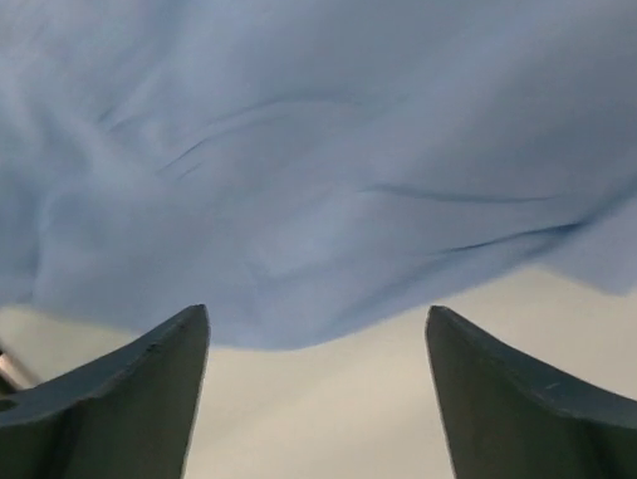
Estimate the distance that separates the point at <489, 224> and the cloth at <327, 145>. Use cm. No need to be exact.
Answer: 9 cm.
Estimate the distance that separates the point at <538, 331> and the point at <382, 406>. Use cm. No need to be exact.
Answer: 10 cm.
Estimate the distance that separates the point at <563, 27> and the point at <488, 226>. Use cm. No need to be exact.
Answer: 9 cm.
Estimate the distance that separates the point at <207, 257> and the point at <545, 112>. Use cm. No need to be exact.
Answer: 19 cm.
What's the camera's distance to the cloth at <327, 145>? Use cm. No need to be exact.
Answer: 26 cm.
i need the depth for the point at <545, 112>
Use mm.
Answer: 224 mm.
